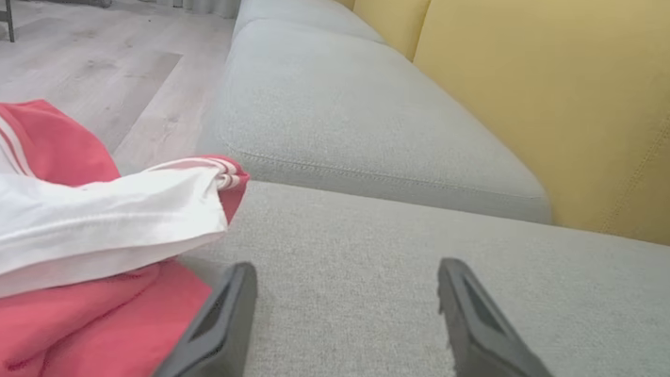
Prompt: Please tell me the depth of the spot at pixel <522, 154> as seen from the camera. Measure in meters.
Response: Its depth is about 0.899 m.

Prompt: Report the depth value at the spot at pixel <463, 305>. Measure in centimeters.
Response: It's about 8.7 cm away.

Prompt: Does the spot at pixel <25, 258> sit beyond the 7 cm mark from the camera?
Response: Yes.

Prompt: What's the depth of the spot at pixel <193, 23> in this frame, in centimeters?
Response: Roughly 308.7 cm from the viewpoint.

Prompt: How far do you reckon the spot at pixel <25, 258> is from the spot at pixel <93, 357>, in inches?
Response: Roughly 1.9 in.

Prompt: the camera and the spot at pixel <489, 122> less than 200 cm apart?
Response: Yes.

